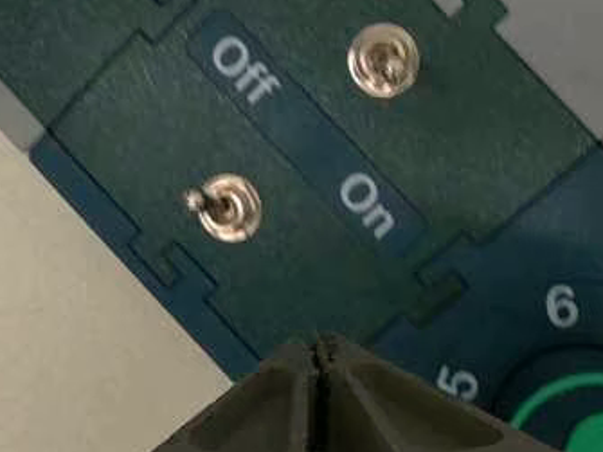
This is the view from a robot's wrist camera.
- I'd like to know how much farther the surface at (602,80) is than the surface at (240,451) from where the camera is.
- Approximately 9.5 centimeters.
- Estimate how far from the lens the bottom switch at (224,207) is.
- Approximately 20.1 centimeters.
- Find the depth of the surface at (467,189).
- Approximately 19.1 centimeters.
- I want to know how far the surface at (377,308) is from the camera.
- Approximately 19.8 centimeters.
